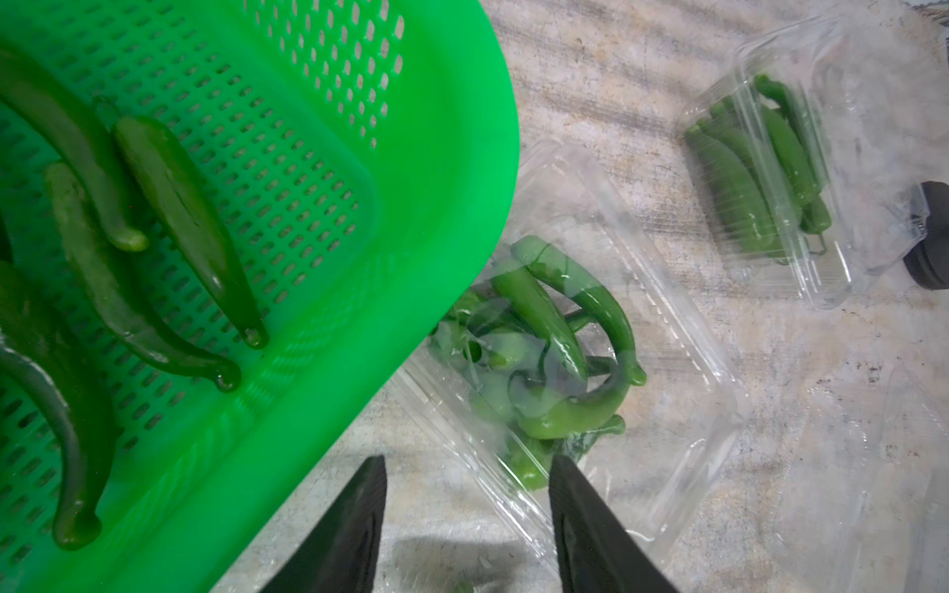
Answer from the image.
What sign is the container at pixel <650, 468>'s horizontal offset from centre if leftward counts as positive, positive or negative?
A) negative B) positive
A) negative
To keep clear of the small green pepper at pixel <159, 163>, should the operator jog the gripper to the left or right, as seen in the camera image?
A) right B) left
A) right
